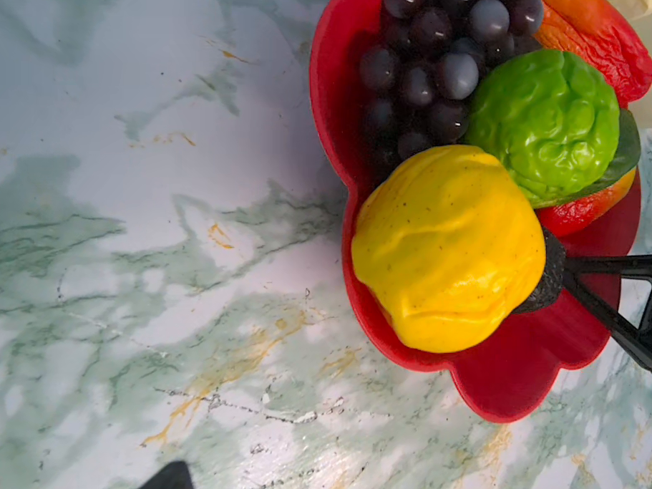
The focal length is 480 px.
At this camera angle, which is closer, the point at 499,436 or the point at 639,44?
the point at 639,44

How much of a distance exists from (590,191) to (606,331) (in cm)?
11.9

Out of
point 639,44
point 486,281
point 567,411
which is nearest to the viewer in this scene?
point 486,281

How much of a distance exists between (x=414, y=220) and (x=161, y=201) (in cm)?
10.1

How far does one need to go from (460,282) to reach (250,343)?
0.332 feet

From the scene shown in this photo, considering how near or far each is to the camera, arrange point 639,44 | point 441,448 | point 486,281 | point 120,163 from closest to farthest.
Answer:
point 486,281
point 120,163
point 639,44
point 441,448

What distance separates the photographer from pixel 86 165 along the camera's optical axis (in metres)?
0.190

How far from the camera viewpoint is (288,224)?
228mm

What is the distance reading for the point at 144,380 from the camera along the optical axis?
20.0 cm

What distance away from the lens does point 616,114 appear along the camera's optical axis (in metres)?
0.178

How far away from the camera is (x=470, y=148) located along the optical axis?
0.556ft

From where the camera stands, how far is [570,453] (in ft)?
1.112

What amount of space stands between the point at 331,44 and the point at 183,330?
11.9 centimetres

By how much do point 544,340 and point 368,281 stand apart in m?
0.154

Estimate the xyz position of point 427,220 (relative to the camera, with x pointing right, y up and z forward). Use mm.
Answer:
(35, 8, 158)

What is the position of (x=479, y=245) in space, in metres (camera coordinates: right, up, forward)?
(0.053, 0.000, 0.156)

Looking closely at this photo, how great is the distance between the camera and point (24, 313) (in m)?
0.183

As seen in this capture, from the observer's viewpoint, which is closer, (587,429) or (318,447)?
(318,447)

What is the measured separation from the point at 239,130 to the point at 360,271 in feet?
0.282

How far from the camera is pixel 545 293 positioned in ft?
0.794

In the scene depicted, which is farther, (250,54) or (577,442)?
(577,442)

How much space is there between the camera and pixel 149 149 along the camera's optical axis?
199 mm

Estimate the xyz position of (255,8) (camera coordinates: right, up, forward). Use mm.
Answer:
(-29, 99, 219)
